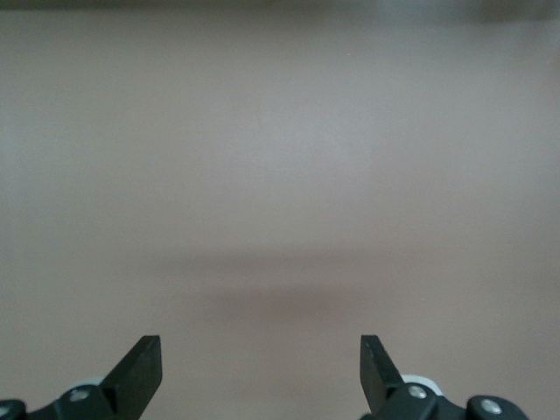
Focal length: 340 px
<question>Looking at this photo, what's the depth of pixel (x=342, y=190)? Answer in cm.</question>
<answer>~57.9cm</answer>
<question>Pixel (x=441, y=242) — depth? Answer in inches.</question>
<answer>~23.0in</answer>
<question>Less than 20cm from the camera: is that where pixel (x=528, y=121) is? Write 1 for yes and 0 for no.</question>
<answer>0</answer>
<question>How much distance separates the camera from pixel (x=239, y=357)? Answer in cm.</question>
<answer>~61.0cm</answer>
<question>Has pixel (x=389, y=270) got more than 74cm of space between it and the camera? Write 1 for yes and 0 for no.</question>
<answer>0</answer>
